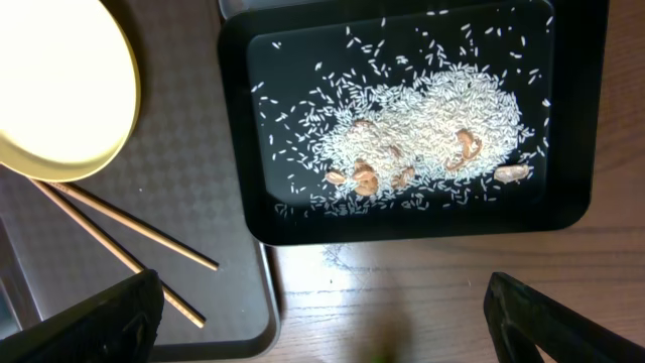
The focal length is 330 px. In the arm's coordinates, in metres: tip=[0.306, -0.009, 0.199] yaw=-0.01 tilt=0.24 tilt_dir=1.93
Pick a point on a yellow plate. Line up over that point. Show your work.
Yellow plate: at (71, 90)
Where the gripper would land: (340, 171)
Gap right in the image ≈ -0.253 m
Gap up in the image ≈ 0.071 m
Image right, in the arm's axes = (cos(yaw), sin(yaw)) = (cos(-0.01), sin(-0.01)) = (1.000, -0.010)
Image up, in the arm's axes = (-sin(yaw), cos(yaw)) = (0.010, 1.000)
Move = gap right × image right + gap up × image up = -0.253 × (1.000, -0.010) + 0.071 × (0.010, 1.000) = (-0.252, 0.074) m
New position = tip + move = (0.306, -0.009) + (-0.252, 0.074) = (0.054, 0.065) m
Distance to move = √((-0.252)² + 0.074²) = 0.263 m
Lined up already (within 0.02 m)? 0.263 ≥ 0.02, so no
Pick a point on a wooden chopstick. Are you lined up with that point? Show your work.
Wooden chopstick: at (117, 250)
Where the gripper would land: (340, 171)
Gap right in the image ≈ -0.232 m
Gap up in the image ≈ -0.091 m
Image right, in the arm's axes = (cos(yaw), sin(yaw)) = (cos(-0.01), sin(-0.01)) = (1.000, -0.010)
Image up, in the arm's axes = (-sin(yaw), cos(yaw)) = (0.010, 1.000)
Move = gap right × image right + gap up × image up = -0.232 × (1.000, -0.010) + (-0.091) × (0.010, 1.000) = (-0.233, -0.089) m
New position = tip + move = (0.306, -0.009) + (-0.233, -0.089) = (0.073, -0.098) m
Distance to move = √((-0.233)² + (-0.089)²) = 0.249 m
Lined up (within 0.02 m)? 0.249 ≥ 0.02, so no
